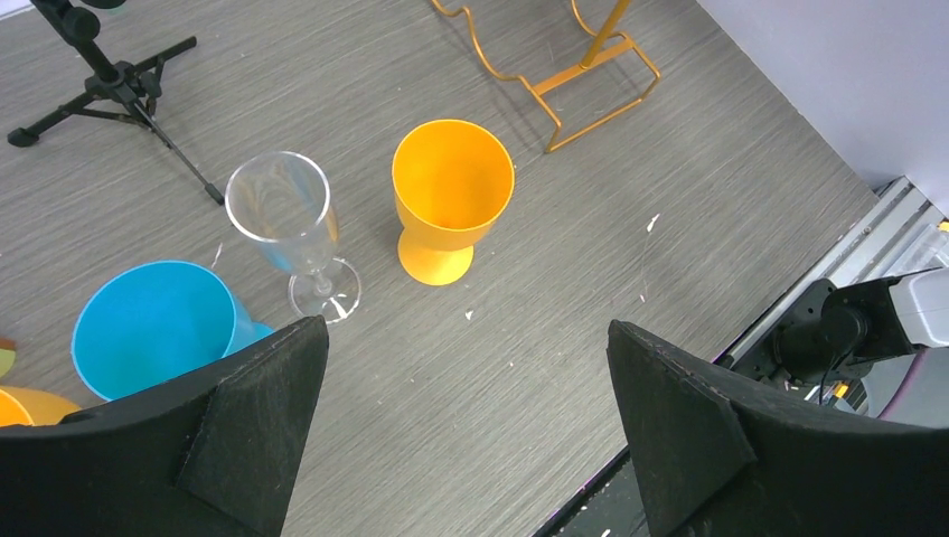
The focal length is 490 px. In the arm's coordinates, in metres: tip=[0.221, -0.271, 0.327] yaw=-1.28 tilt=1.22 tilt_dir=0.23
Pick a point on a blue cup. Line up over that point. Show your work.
Blue cup: at (151, 324)
Going straight down, the gripper lands at: (412, 403)
Gap right in the image ≈ -0.181 m
Gap up in the image ≈ 0.041 m
Image right, in the arm's axes = (cos(yaw), sin(yaw)) = (cos(-1.28), sin(-1.28)) = (0.287, -0.958)
Image up, in the arm's axes = (-sin(yaw), cos(yaw)) = (0.958, 0.287)
Move = gap right * image right + gap up * image up = -0.181 * (0.287, -0.958) + 0.041 * (0.958, 0.287) = (-0.013, 0.185) m
New position = tip + move = (0.221, -0.271) + (-0.013, 0.185) = (0.208, -0.086) m
Distance to move = sqrt((-0.013)^2 + 0.185^2) = 0.185 m
Lined up already (within 0.02 m)? 0.185 >= 0.02, so no
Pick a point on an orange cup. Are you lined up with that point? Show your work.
Orange cup: at (453, 190)
Going straight down, the gripper lands at: (412, 403)
Gap right in the image ≈ 0.022 m
Gap up in the image ≈ 0.164 m
Image right, in the arm's axes = (cos(yaw), sin(yaw)) = (cos(-1.28), sin(-1.28)) = (0.287, -0.958)
Image up, in the arm's axes = (-sin(yaw), cos(yaw)) = (0.958, 0.287)
Move = gap right * image right + gap up * image up = 0.022 * (0.287, -0.958) + 0.164 * (0.958, 0.287) = (0.163, 0.026) m
New position = tip + move = (0.221, -0.271) + (0.163, 0.026) = (0.384, -0.245) m
Distance to move = sqrt(0.163^2 + 0.026^2) = 0.165 m
Lined up (within 0.02 m)? 0.165 >= 0.02, so no
